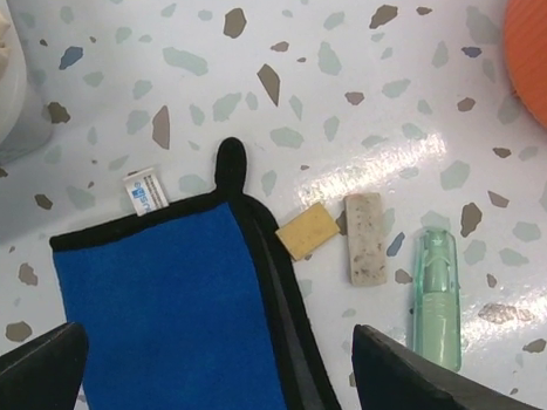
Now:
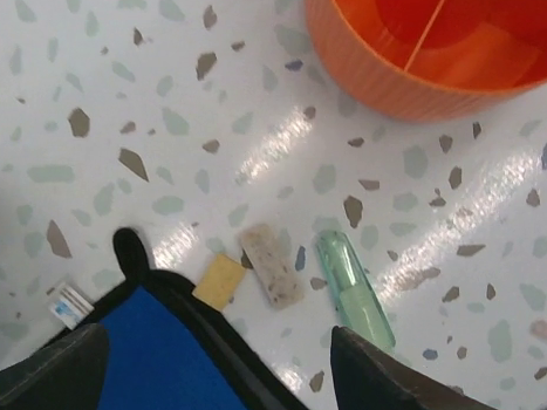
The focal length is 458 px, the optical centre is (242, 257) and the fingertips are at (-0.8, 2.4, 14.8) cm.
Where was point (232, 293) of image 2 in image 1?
[314, 249]
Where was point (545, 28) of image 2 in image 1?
out of view
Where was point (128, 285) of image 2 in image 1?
[213, 197]
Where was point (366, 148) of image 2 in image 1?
[509, 161]
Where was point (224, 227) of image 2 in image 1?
[332, 181]
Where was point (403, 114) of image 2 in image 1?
out of view
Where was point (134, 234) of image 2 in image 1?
[242, 150]
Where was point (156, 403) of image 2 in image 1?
[188, 328]
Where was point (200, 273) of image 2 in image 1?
[291, 215]
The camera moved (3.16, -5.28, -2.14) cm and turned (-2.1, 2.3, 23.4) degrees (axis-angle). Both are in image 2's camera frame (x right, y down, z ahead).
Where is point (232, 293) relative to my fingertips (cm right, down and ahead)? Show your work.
Same point in image 1: (314, 249)
Lens distortion: small
With the camera's turn undone = (314, 249) rotated by (2.1, -2.3, -23.4) degrees = (283, 209)
Disparity in y = 209 - 293 = -84 px
Pixels from centre = 209 - 257 = -48 px
Depth = (focal length × move down - pixels from centre × move ahead) / disparity = (458 × (-5.28) - (-48) × (-2.14)) / (-84) = (-2418.24 - 102.72) / (-84) = -2520.96 / (-84) = 30.0 cm
Right of the camera = (x - centre x) × depth / focal length = (232 - 242) × 30.0 / 458 = -0.7 cm
Down from the camera = (y - centre y) × depth / focal length = (293 - 257) × 30.0 / 458 = 2.4 cm
From the fingertips = (right, down, depth) - fingertips = (-0.7, 2.4, 30.0) - (-0.8, 2.4, 14.8) = (0.1, 0.0, 15.2) cm
Between the fingers? no
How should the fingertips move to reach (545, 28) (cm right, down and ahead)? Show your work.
Same point in image 1: out of view, so can't triangulate
Estimated depth ≈ 23.3 cm
Right of the camera ≈ 15.6 cm
Down from the camera ≈ -11.8 cm
From the fingertips = (right, down, depth) - fingertips = (15.6, -11.8, 23.3) - (-0.8, 2.4, 14.8) = (16.4, -14.2, 8.5) cm
Between the fingers? no
